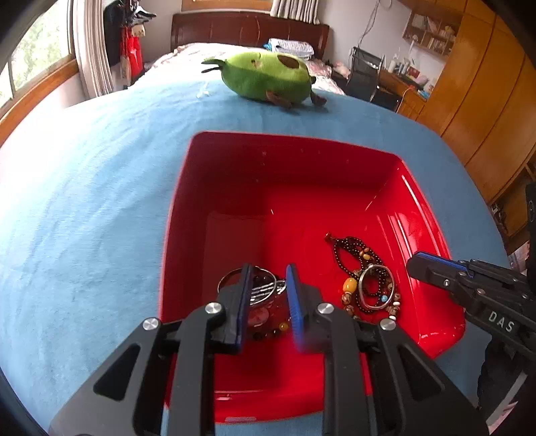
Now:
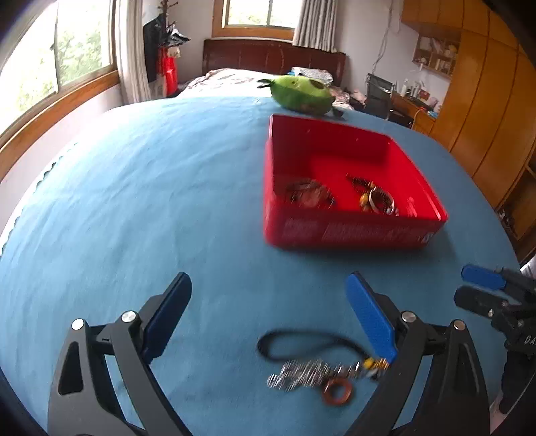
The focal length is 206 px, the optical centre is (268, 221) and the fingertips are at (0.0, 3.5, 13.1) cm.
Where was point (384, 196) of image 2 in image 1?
[381, 273]
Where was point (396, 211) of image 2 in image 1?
[395, 296]
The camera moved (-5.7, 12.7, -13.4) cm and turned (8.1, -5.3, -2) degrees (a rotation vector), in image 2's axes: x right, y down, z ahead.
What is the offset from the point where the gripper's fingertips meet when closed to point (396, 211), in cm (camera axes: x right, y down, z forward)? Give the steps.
Same point in image 1: (395, 296)
Lens distortion: too large to triangulate
Estimated depth ≈ 28.9 cm
Right of the camera ≈ 20.8 cm
Down from the camera ≈ -1.6 cm
Offset = (right, down, depth) - fingertips = (20.8, -1.6, 28.9) - (0.0, 3.5, 13.1) = (20.8, -5.1, 15.8) cm
Would closing now pinch that exact spot? no
